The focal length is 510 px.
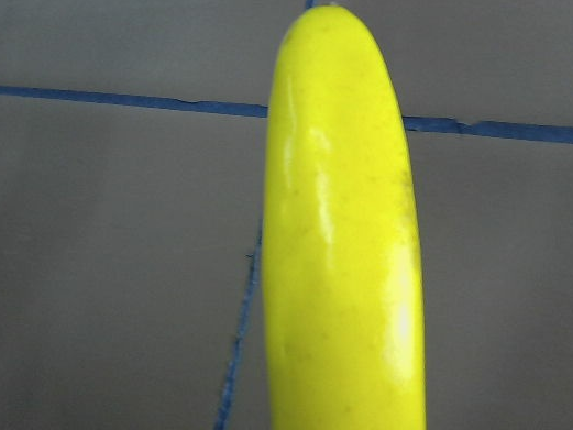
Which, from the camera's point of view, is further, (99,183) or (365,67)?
(99,183)

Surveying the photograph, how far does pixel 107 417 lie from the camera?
1.391 feet

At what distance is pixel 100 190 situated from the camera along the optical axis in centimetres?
46.7

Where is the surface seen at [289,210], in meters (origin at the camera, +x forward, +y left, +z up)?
(0.125, -0.001, 0.001)

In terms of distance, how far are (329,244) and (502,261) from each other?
0.226 m

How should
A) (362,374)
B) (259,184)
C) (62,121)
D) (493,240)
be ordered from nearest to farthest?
1. (362,374)
2. (493,240)
3. (259,184)
4. (62,121)

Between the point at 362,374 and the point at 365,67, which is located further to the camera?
the point at 365,67

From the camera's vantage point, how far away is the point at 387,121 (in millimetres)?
133

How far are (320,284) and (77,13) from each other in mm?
515

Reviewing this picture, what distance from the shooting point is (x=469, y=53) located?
13.14 inches

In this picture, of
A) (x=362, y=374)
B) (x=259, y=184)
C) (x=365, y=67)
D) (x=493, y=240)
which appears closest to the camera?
(x=362, y=374)

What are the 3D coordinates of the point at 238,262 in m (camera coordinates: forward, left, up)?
(0.389, 0.037, -0.036)

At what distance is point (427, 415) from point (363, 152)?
0.242 metres

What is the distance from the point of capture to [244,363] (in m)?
0.374

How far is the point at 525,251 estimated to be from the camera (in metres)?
0.302

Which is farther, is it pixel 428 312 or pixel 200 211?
pixel 200 211

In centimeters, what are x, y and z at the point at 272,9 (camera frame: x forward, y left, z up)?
(41.0, 1.2, 16.8)

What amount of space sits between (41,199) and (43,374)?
165mm

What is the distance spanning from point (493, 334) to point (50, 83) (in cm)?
47.6

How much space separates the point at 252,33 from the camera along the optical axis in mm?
416

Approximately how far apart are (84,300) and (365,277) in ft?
1.313

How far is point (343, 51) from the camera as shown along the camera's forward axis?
14.2 centimetres

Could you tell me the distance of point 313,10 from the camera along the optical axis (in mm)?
159
